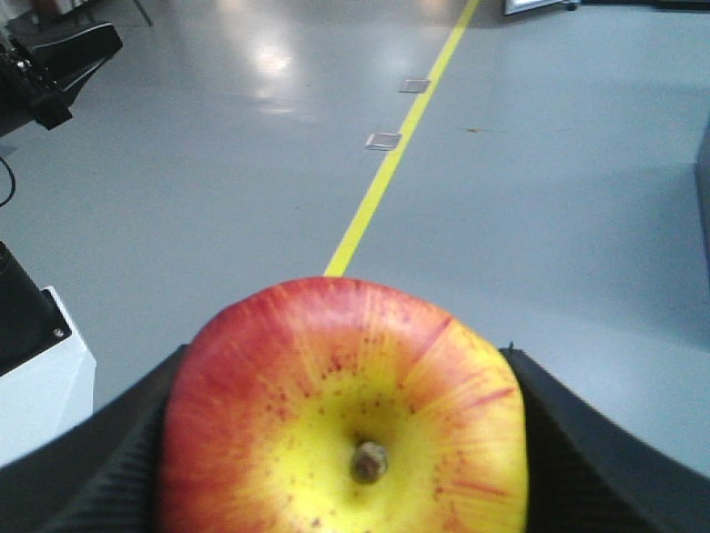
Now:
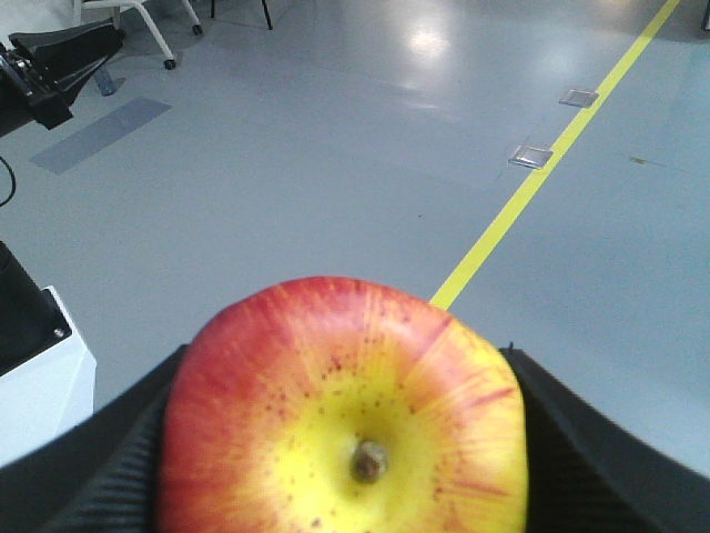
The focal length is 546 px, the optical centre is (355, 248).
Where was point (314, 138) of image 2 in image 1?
[178, 155]
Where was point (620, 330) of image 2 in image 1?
[483, 269]
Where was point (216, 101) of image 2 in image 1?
[65, 135]
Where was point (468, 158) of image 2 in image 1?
[330, 151]
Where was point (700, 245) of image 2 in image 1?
[532, 190]
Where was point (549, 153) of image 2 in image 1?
[399, 136]
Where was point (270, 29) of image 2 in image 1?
hidden
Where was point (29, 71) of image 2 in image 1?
moved
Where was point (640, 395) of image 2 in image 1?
[508, 316]
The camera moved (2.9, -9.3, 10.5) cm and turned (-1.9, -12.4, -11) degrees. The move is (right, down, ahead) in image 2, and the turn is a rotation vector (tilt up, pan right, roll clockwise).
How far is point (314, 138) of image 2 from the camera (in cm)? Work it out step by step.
Match in image 1: (178, 155)
Lens distortion: small
Without the rotation = (178, 155) rotated by (1.9, 12.4, 11) degrees = (322, 121)
Shift in y = 121 − 138 = -17 px
Pixels from centre = 121 − 248 = -127 px
Depth = (focal length × move down − pixels from centre × move ahead) / shift = (546 × (-9.3) − (-127) × 10.5) / (-17) = (-5077.8 − (-1333.5)) / (-17) = -3744.3 / (-17) = 220.3 cm
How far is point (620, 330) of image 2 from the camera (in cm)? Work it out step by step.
Match in image 1: (483, 269)
Lens distortion: small
Without the rotation = (483, 269) rotated by (1.9, 12.4, 11) degrees = (610, 290)
Shift in y = 290 − 330 = -40 px
Pixels from centre = 290 − 248 = 42 px
Depth = (focal length × move down − pixels from centre × move ahead) / shift = (546 × (-9.3) − 42 × 10.5) / (-40) = (-5077.8 − 441) / (-40) = -5518.8 / (-40) = 138.0 cm
